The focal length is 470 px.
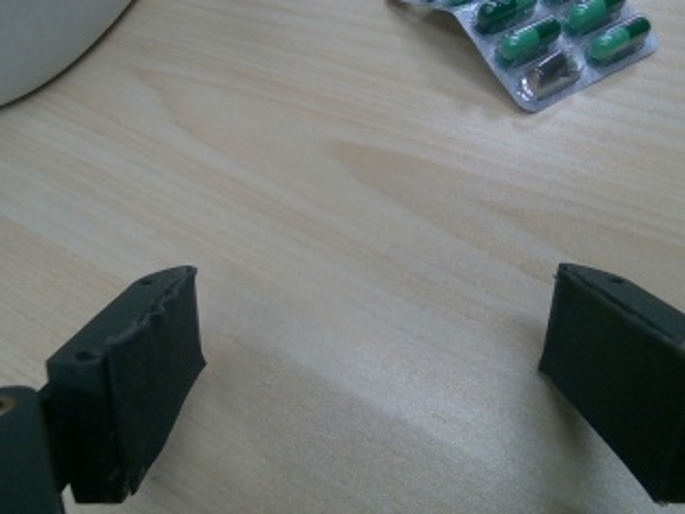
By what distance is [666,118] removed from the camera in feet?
0.461

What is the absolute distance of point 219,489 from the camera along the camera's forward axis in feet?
0.319

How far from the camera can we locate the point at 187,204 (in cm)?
13.5

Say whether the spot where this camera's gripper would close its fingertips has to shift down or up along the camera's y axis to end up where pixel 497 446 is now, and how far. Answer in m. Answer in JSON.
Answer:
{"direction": "down", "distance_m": 0.033}

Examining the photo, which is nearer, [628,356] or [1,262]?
[628,356]

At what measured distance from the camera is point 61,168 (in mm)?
145

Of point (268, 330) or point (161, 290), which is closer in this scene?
point (161, 290)

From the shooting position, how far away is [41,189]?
142 millimetres

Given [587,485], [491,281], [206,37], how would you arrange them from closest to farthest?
[587,485] < [491,281] < [206,37]

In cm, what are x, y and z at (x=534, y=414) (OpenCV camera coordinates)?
(4.1, 3.4, 10.1)

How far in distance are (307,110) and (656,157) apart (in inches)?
4.09

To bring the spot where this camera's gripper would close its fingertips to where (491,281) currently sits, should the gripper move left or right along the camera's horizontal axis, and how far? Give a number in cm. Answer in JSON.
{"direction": "right", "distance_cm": 3.2}

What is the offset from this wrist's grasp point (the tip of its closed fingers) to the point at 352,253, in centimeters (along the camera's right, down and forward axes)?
(-0.3, -0.7, 1.1)

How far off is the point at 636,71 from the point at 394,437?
13.8 cm

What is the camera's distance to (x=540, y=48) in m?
0.143

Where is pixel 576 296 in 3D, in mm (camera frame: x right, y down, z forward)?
(40, 7, 80)

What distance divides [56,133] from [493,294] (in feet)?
0.485

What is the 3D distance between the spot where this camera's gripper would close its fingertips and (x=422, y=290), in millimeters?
15

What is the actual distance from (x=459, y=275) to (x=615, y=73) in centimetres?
9.2

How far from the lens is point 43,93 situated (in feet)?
0.539

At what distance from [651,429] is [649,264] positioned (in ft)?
0.214

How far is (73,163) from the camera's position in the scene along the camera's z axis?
14.6cm

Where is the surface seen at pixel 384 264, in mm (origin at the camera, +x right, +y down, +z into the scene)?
(11, 2, 122)

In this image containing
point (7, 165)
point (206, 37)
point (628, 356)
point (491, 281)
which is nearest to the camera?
point (628, 356)

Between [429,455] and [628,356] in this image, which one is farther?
[429,455]

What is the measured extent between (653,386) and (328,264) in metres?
0.076

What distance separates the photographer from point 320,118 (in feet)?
0.489
